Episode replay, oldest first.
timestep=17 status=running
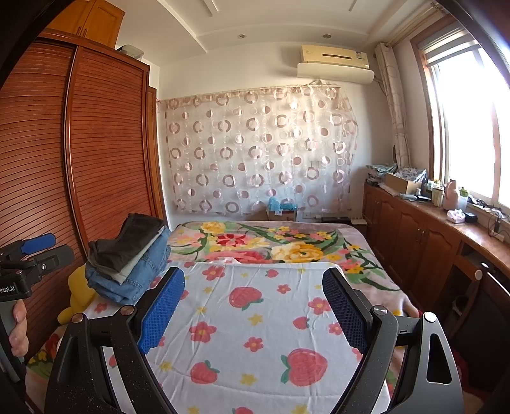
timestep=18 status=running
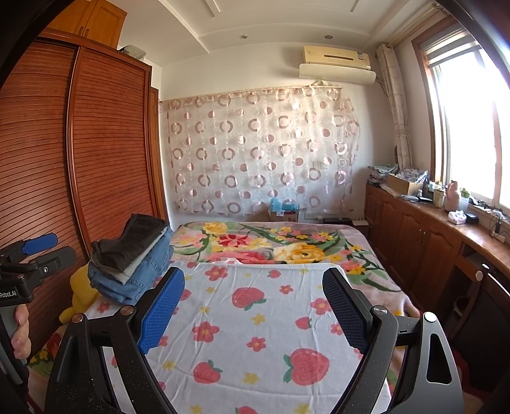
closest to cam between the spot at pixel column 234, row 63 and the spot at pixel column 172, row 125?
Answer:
The spot at pixel column 234, row 63.
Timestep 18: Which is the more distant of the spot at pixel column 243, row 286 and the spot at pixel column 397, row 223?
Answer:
The spot at pixel column 397, row 223.
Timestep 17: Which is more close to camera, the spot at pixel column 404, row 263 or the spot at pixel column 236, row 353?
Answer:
The spot at pixel column 236, row 353.
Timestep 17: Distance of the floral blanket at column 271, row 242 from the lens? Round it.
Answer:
About 1.3 m.
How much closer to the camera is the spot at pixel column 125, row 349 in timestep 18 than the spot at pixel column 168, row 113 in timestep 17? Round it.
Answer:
2.0 m.
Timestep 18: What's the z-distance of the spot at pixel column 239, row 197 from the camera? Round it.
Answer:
About 2.3 m.
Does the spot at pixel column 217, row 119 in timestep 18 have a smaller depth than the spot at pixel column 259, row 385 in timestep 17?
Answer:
Nope.
